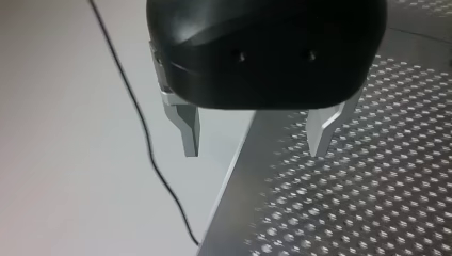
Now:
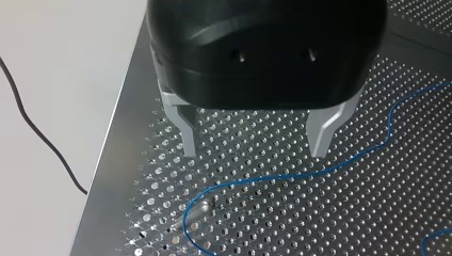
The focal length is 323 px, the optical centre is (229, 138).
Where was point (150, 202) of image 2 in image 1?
[266, 248]
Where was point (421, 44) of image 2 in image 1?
out of view
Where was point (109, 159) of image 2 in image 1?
[227, 198]
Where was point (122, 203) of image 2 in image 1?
[236, 246]
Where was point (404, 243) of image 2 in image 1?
out of view
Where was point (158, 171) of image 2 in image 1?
[276, 215]
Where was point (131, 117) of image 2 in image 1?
[252, 157]
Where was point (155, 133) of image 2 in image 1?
[275, 175]
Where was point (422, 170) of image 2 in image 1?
out of view
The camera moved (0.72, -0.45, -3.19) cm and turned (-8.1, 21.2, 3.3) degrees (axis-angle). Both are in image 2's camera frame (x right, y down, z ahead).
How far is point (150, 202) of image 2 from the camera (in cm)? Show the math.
Same point in image 1: (266, 248)
Lens distortion: small
Without the rotation = (266, 248) rotated by (8.1, -21.2, -3.3) degrees = (150, 202)
Disparity in x = 150 - 150 = 0 px, too small to triangulate
Depth by eye: about 40.5 cm
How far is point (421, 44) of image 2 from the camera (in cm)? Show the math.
Same point in image 1: out of view, so can't triangulate
Depth by eye: about 67.3 cm
